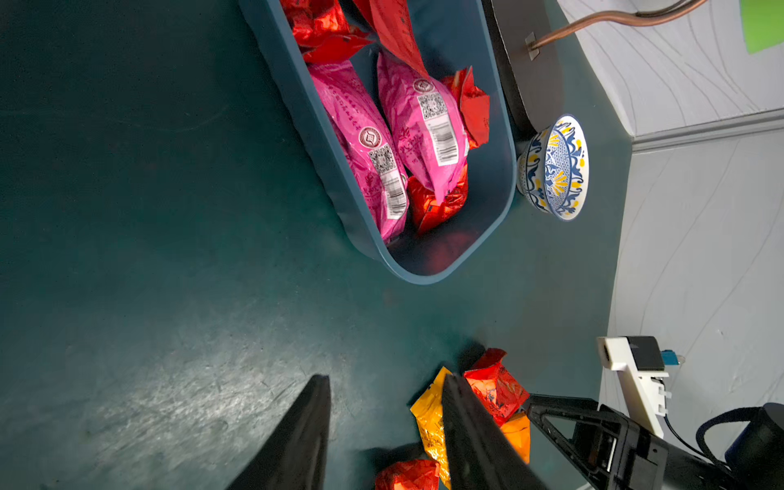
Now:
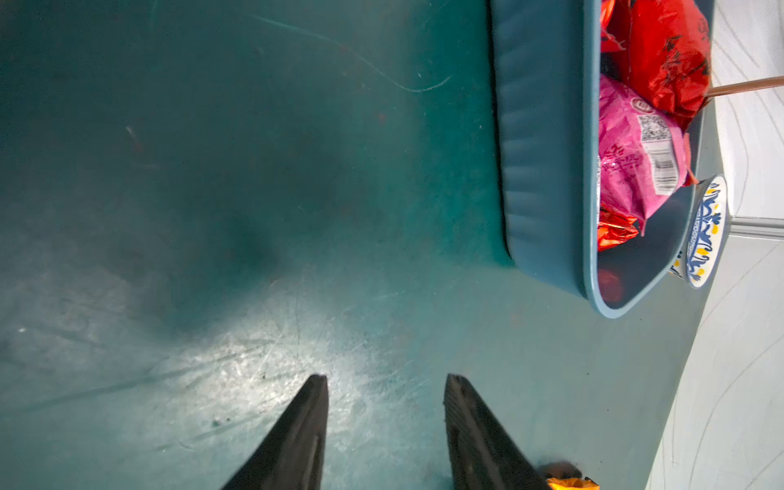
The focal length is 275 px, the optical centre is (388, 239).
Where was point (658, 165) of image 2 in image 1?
[439, 139]
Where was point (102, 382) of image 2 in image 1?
out of view
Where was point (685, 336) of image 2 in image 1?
[606, 257]
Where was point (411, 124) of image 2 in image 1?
[193, 161]
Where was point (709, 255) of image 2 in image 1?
[582, 186]
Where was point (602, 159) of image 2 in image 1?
[398, 143]
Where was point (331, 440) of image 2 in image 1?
[196, 460]
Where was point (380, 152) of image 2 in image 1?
[163, 196]
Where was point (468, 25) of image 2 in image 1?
[234, 51]
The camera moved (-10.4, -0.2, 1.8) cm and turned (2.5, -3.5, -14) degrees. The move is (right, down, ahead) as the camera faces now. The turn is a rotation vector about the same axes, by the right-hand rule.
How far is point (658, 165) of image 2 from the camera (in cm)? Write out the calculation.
Same point in image 1: (439, 139)
Lens distortion: small
Without the rotation = (439, 139) rotated by (-2.5, 3.5, 14) degrees = (477, 168)
Disparity in x = 477 - 658 = -181 px
Pixels from centre = 477 - 388 = 89 px
Depth = (focal length × move right - pixels from centre × move ahead) / disparity = (275 × (-10.4) - 89 × 1.8) / (-181) = (-2860 - 160.2) / (-181) = -3020.2 / (-181) = 16.7 cm
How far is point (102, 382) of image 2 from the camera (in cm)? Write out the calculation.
Same point in image 1: out of view, so can't triangulate
Depth ≈ 9.9 cm
